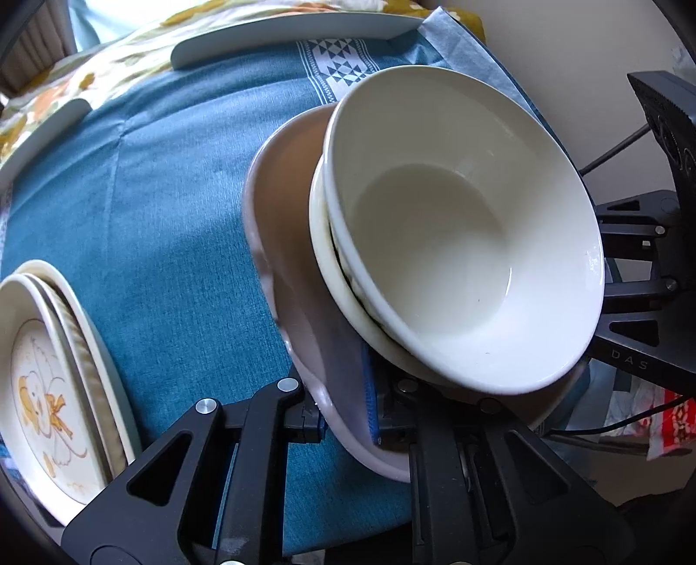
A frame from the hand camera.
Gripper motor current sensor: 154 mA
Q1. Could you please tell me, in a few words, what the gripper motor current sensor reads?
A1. 154 mA

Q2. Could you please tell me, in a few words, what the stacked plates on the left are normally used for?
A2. Serving food

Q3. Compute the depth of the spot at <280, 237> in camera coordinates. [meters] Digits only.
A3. 0.088

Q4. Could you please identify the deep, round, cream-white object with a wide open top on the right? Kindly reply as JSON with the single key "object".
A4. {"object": "bowl"}

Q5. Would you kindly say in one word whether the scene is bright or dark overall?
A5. Bright

